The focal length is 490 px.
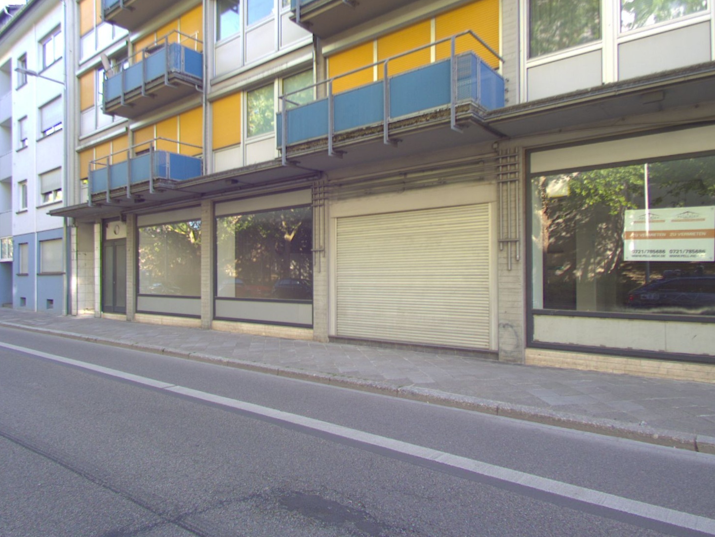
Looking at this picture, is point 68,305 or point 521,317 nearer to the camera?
point 521,317

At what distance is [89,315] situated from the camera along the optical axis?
17272 millimetres

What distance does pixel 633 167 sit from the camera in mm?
7782

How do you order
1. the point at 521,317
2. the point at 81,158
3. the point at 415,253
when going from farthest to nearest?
the point at 81,158, the point at 415,253, the point at 521,317

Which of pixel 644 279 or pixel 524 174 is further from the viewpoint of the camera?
pixel 644 279

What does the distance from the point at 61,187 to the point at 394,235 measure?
1512cm

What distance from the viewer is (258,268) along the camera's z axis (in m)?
19.5

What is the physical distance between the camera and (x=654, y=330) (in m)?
7.23

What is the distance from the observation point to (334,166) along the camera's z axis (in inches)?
396

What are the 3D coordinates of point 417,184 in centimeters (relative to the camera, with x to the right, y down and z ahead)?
(107, -149, 916)

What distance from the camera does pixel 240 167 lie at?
10.7 metres

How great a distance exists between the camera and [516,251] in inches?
321

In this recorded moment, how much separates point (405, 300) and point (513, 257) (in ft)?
7.11

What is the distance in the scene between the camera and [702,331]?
6949mm

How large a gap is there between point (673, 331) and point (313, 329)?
624cm

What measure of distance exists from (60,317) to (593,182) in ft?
58.1

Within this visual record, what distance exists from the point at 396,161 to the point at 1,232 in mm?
22402

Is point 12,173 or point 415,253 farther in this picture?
point 12,173

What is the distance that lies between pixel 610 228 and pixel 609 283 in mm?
1467

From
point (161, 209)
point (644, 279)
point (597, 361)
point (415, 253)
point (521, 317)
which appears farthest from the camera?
point (644, 279)

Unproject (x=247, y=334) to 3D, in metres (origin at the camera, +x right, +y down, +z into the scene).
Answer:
(-2.72, 1.58, 11.94)

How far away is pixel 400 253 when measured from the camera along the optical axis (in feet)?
31.2

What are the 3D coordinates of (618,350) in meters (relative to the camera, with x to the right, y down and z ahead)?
(3.68, 1.13, 7.45)
